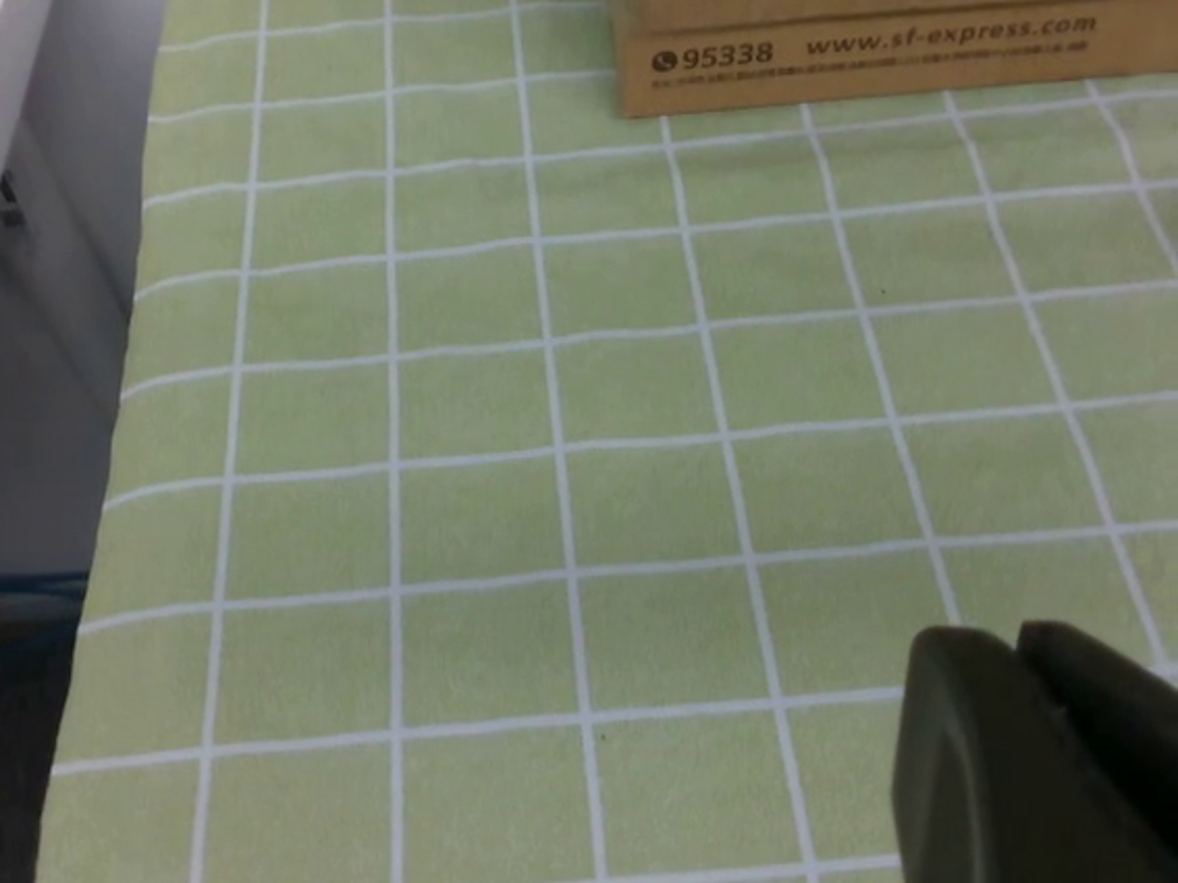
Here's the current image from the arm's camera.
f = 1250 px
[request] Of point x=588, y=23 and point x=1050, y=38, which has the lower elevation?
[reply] point x=588, y=23
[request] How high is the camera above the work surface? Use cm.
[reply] 32.9
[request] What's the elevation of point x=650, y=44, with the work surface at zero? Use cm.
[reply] 3.8
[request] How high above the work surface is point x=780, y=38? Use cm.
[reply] 3.5
